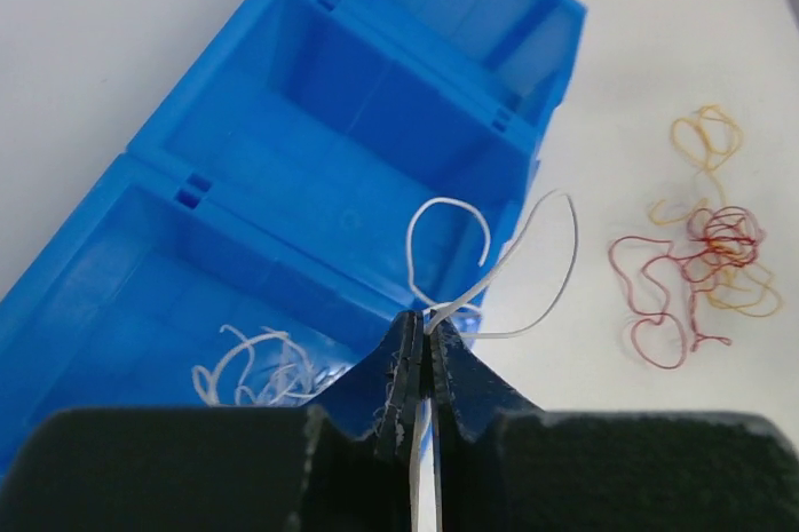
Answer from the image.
fingertips → the blue bin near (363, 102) (inches)	10.1
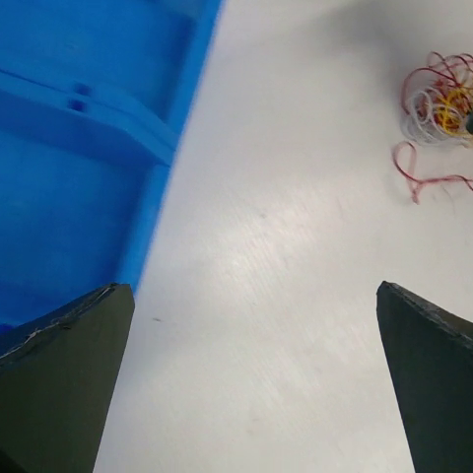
fingertips → the blue bin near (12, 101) (inches)	8.6
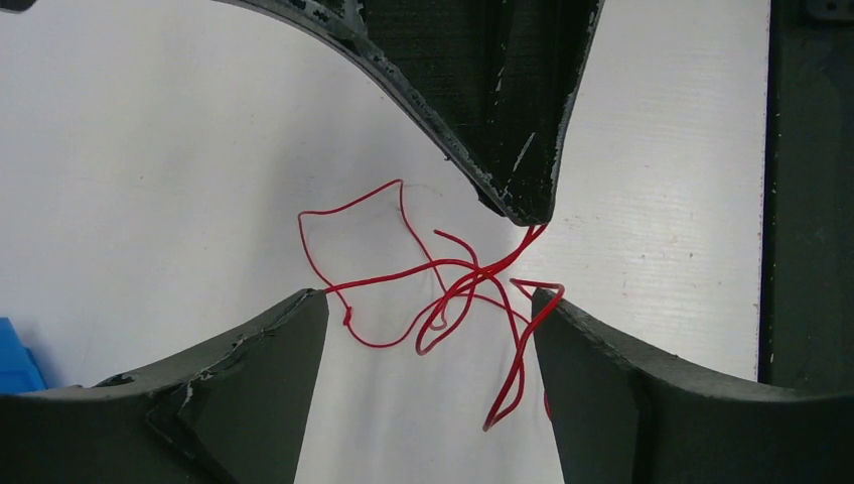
fingertips → the blue bin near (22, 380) (inches)	12.0
